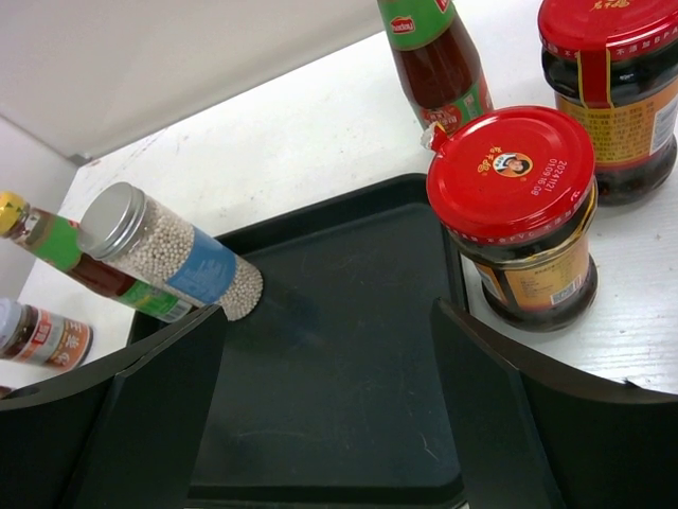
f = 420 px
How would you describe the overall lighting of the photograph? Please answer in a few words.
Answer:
Bright and fairly even.
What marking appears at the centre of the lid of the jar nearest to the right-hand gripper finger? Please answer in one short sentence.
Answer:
The lid bears a small round emblem showing a person's face.
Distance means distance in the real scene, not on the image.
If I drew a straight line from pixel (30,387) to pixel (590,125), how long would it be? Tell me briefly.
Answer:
Roughly 10.1 in.
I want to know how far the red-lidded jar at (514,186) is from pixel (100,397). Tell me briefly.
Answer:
Approximately 6.0 in.
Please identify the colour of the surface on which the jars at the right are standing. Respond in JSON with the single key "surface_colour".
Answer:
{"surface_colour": "white"}
